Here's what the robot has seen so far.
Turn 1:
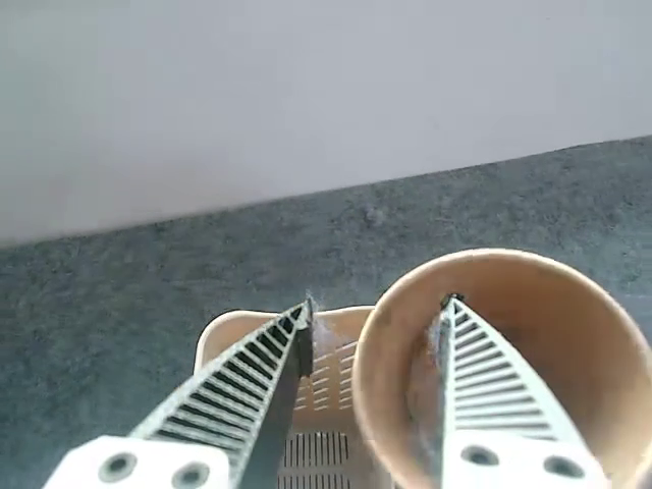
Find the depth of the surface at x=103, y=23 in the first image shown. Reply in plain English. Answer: I'd estimate 0.280 m.
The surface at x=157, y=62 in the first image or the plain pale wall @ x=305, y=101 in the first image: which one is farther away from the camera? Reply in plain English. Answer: It's the plain pale wall @ x=305, y=101 in the first image.
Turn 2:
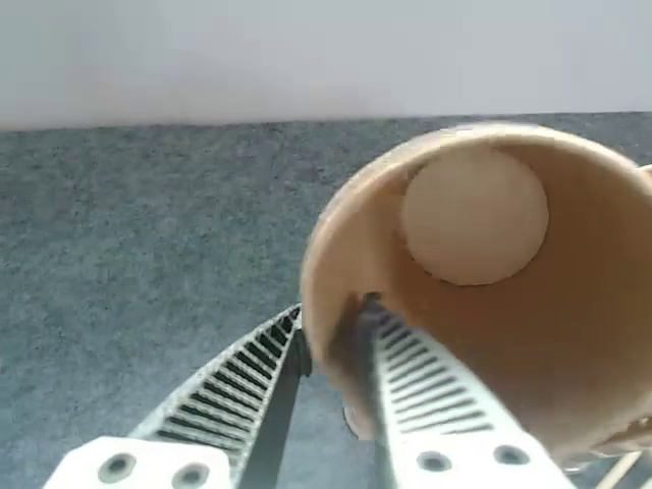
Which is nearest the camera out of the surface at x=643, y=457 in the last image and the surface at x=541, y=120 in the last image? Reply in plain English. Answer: That would be the surface at x=643, y=457 in the last image.
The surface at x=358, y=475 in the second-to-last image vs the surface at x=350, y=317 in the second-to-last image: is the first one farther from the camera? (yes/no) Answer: Yes.
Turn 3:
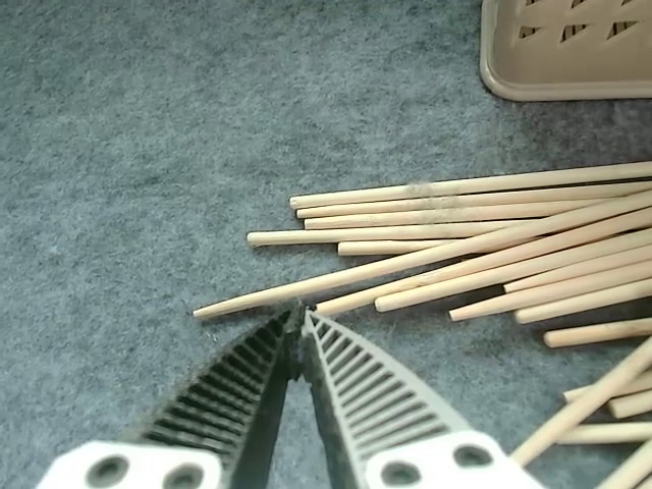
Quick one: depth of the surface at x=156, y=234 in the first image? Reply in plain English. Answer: That's 0.422 m.
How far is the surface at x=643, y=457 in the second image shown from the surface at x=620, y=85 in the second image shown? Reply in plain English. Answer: approx 0.306 m
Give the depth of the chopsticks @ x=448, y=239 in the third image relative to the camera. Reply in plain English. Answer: Roughly 0.179 m.
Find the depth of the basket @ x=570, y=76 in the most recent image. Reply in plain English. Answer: 0.187 m, roughly.
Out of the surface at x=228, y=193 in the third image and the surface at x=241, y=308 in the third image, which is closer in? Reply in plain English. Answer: the surface at x=241, y=308 in the third image
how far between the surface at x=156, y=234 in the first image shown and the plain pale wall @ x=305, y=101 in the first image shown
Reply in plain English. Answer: Close to 0.182 m.
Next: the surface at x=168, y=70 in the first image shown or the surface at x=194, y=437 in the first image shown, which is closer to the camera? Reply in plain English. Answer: That would be the surface at x=194, y=437 in the first image shown.
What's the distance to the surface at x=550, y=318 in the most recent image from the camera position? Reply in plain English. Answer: Close to 0.162 m.
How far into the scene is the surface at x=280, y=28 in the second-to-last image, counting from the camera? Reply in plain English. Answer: That's 0.348 m.
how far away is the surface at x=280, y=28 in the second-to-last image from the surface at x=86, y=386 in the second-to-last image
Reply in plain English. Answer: Roughly 0.283 m in a straight line.
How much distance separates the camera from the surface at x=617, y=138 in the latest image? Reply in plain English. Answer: I'd say 0.181 m.
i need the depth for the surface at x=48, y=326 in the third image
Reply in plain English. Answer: Close to 0.208 m.
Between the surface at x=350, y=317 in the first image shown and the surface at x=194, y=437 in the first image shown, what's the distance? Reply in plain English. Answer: Best guess: 0.124 m.
